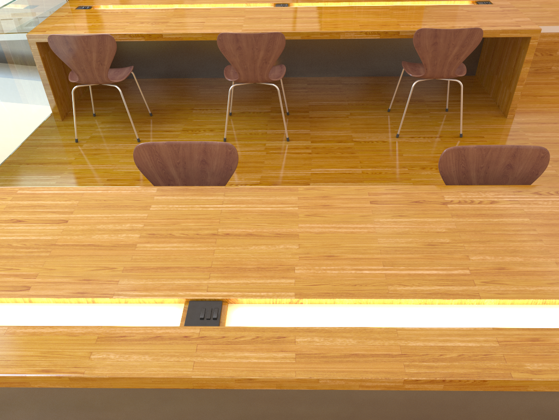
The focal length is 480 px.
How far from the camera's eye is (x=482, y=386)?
1.12 meters

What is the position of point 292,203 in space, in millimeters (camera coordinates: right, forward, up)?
(45, 1628, 23)

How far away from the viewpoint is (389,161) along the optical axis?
2923mm

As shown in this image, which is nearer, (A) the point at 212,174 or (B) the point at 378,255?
(B) the point at 378,255

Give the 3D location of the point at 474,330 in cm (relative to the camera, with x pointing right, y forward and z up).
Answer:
(49, 121, -30)

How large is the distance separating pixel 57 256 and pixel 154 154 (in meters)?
0.53

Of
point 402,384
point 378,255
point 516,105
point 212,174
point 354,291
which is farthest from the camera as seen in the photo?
point 516,105

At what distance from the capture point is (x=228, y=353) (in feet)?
3.84

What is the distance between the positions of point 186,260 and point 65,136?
87.9 inches

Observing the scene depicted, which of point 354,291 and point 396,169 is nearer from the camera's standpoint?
point 354,291

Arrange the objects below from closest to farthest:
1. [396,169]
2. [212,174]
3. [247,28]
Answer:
[212,174]
[396,169]
[247,28]

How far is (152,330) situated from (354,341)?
0.51 m

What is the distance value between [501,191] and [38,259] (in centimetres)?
151

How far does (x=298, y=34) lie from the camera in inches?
118

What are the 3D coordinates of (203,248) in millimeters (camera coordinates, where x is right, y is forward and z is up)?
(-228, 1462, -115)

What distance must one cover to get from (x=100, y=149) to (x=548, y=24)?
3420 millimetres

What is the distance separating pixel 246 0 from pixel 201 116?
933 mm

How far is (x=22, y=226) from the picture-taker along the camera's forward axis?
1.56m

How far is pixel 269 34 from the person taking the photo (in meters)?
2.71

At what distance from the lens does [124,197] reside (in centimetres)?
167

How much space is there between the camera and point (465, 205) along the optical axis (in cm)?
160

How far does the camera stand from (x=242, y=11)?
3.33m

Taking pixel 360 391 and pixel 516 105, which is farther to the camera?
pixel 516 105
